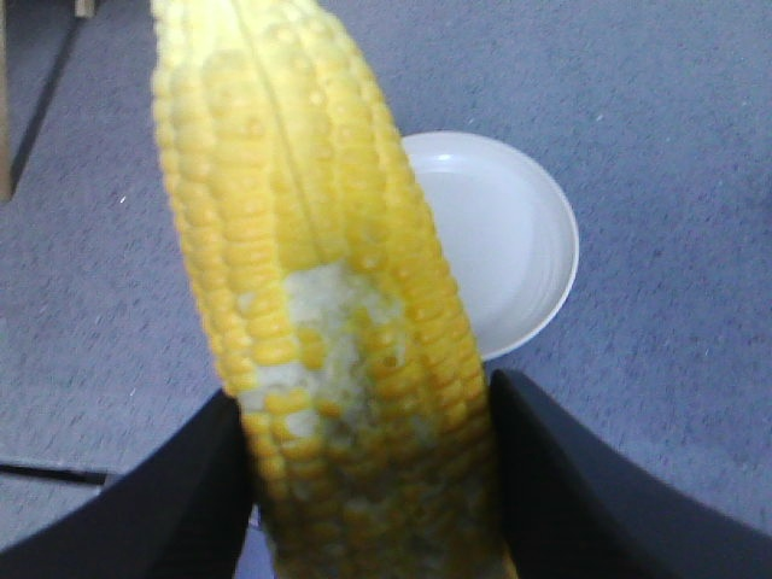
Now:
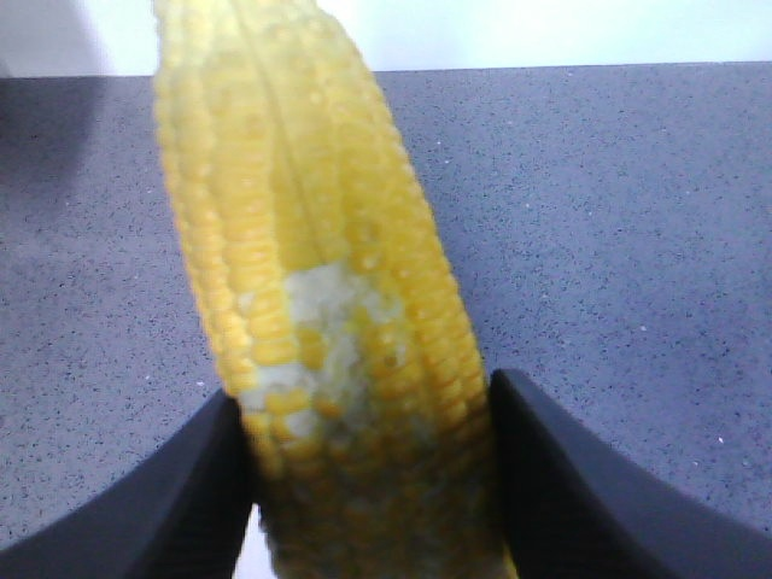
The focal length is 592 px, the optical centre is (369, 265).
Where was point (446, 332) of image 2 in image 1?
moved
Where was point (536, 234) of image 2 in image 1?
[578, 43]
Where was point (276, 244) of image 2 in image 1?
moved
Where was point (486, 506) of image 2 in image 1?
on the gripper
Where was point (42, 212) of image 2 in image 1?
hidden
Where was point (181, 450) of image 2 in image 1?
on the gripper
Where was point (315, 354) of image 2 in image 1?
moved
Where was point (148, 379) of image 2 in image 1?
hidden
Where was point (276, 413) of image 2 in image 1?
moved
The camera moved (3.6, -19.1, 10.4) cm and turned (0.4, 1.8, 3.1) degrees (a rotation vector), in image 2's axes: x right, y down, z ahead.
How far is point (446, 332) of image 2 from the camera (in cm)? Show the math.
In image 1: it moved, so can't triangulate
Depth ≈ 10.0 cm
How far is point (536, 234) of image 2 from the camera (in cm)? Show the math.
In image 1: (578, 43)
Lens distortion: small
Without the rotation = (578, 43) rotated by (-0.4, -1.8, -3.1) degrees = (545, 40)
Shift in y = 40 - 234 = -194 px
Pixels from centre = 40 - 265 = -225 px
Depth = (focal length * move down - pixels from centre * move ahead) / shift = (592 * (-19.1) - (-225) * 10.4) / (-194) = (-11307.2 - (-2340)) / (-194) = -8967.2 / (-194) = 46.2 cm
